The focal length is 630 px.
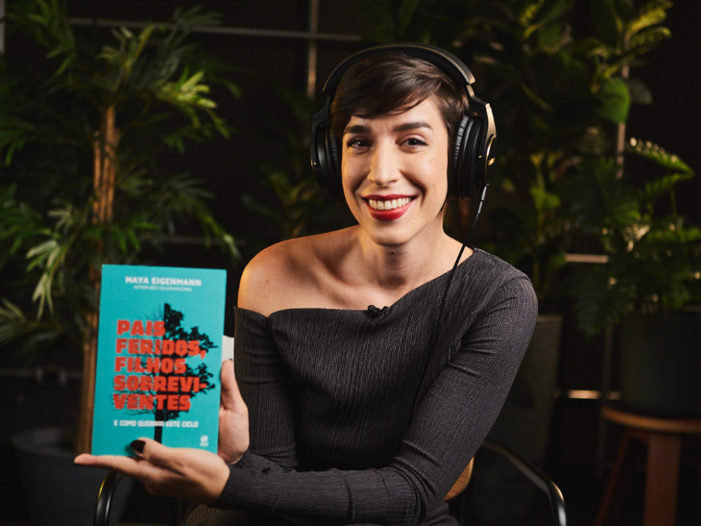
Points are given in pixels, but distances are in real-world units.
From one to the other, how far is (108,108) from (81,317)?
2.44 feet

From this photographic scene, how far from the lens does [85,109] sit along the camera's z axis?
2.29 meters

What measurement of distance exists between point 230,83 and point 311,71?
33.6 inches

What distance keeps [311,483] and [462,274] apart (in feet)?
1.52

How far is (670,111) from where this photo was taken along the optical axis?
303cm

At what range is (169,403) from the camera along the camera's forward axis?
0.72 meters

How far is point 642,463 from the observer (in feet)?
10.4

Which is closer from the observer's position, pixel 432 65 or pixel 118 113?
pixel 432 65

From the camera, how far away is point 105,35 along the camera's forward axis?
2.97m

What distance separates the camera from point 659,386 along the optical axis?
2042 millimetres

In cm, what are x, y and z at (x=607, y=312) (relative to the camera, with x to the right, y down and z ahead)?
(84, 16, 205)

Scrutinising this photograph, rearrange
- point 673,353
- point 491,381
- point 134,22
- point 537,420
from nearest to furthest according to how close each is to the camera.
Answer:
point 491,381 < point 673,353 < point 537,420 < point 134,22

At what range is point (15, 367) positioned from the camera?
10.2 ft

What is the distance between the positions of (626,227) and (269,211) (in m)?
1.41

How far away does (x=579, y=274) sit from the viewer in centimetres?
237

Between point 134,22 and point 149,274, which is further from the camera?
point 134,22

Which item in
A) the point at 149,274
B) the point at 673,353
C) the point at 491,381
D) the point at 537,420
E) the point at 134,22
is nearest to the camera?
the point at 149,274

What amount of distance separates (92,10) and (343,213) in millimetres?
1493

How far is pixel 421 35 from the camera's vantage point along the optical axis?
2405mm

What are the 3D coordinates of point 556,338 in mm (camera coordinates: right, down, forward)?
(806, 294, 2468)

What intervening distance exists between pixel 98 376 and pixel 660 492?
1.96m

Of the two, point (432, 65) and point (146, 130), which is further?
point (146, 130)

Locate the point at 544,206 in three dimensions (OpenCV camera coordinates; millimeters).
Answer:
(754, -220, 2452)
